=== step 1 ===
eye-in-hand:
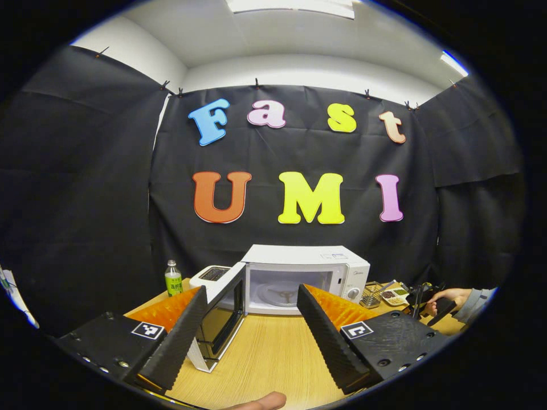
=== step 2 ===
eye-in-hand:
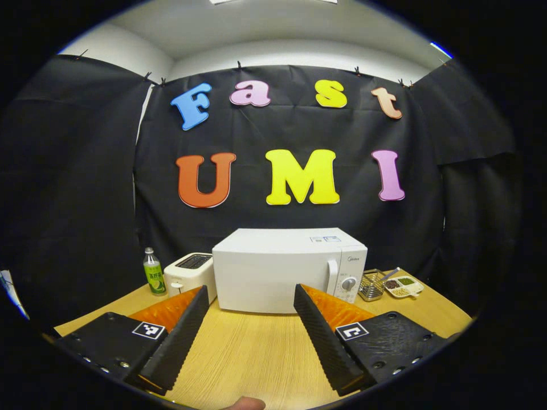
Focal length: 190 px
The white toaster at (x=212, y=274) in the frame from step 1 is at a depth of 0.550 m.
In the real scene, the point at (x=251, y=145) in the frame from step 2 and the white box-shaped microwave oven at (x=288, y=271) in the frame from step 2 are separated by 0.676 m, point to point.
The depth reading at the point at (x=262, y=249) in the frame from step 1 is 0.682 m.
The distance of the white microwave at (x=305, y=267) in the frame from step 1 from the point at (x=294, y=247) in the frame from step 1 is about 0.209 m.
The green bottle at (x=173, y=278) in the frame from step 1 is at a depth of 0.502 m.
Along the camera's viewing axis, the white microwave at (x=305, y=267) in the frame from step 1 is 0.520 m out.
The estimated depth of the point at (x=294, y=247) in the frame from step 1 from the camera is 0.728 m.
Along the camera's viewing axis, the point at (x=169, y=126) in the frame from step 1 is 0.909 m out.
